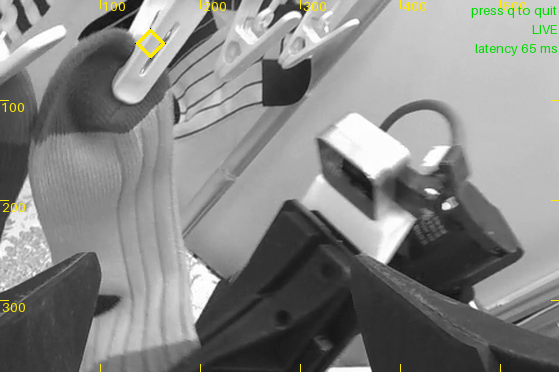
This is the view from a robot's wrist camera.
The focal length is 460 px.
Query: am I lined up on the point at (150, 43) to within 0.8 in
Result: no
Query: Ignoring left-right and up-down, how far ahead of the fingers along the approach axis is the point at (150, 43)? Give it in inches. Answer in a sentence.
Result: Projected onto the approach axis, the distance from the fingertips to the point at (150, 43) comes to 3.4 in.
